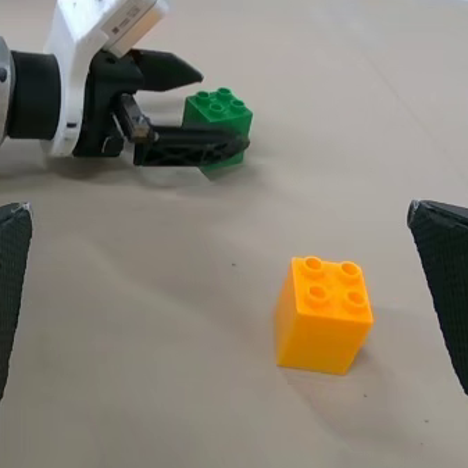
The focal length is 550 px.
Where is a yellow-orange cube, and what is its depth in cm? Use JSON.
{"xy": [322, 310], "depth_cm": 21.1}
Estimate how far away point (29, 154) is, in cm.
32.6
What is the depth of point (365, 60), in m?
0.505
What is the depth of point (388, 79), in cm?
47.6
